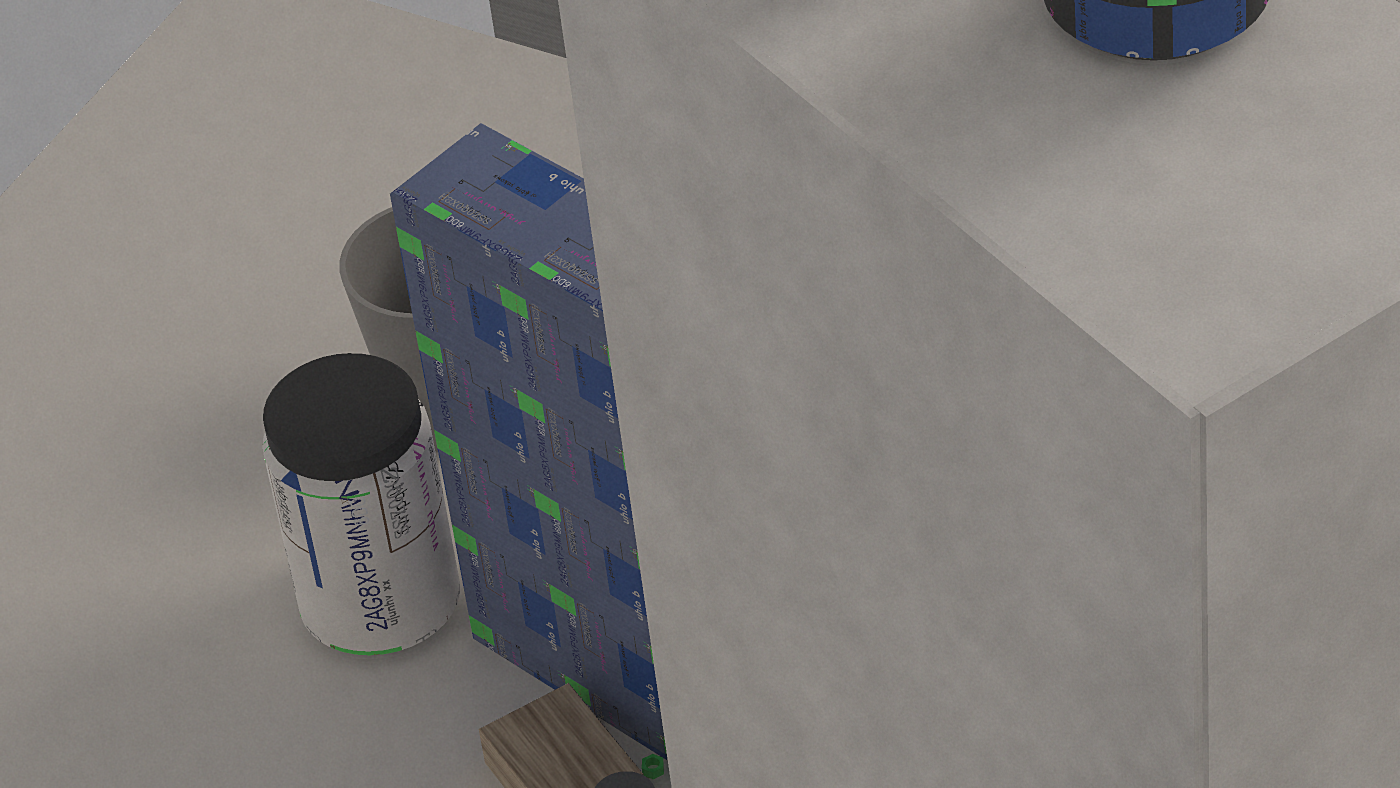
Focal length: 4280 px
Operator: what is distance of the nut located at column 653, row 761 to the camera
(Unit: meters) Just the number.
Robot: 1.92
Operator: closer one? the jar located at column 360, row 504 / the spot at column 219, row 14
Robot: jar located at column 360, row 504
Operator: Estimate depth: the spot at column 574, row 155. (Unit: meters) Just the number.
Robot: 2.22
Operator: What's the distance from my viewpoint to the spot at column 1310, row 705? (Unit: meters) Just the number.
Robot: 1.36
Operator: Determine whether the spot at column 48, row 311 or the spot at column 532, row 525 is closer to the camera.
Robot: spot at column 532, row 525
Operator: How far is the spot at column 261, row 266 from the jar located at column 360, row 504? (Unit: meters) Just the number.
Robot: 0.31
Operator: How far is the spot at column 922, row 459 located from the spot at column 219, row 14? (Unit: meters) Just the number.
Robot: 1.01
